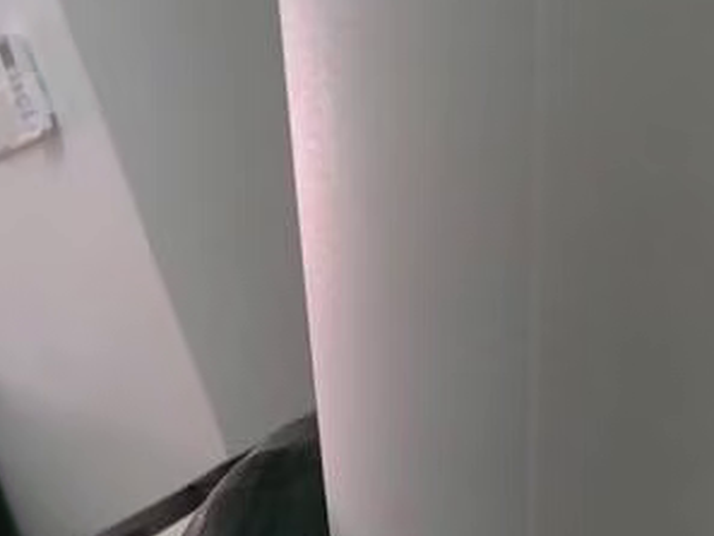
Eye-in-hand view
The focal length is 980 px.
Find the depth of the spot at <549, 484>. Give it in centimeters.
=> 5.4 centimeters.
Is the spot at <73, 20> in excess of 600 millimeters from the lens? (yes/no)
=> Yes.
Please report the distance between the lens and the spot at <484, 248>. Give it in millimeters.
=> 54 millimeters.
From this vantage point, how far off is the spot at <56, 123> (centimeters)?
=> 125.8 centimeters.
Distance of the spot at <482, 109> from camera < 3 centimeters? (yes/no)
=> No.
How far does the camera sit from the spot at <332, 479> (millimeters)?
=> 65 millimeters.
